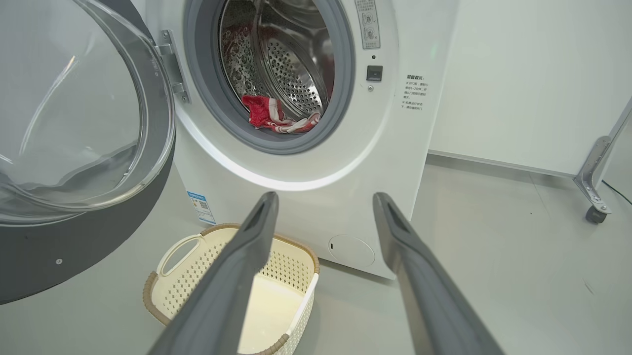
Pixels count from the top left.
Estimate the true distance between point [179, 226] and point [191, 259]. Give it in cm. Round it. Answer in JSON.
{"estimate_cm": 29}
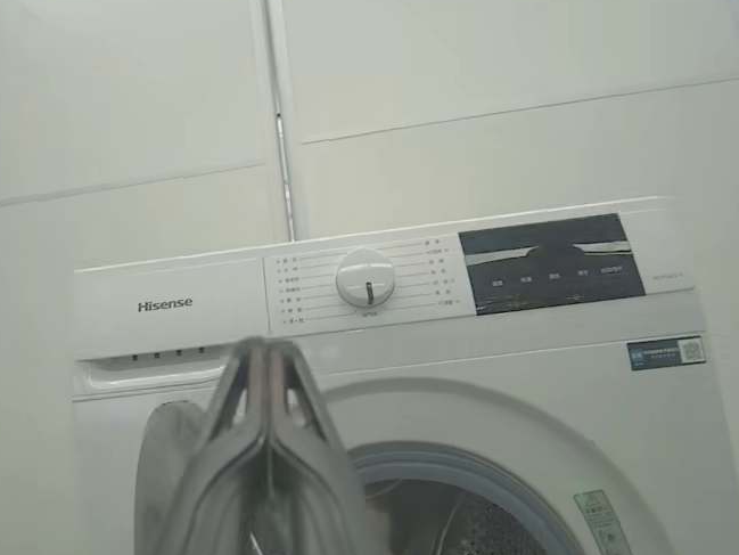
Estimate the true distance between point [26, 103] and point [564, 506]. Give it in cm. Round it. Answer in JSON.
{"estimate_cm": 108}
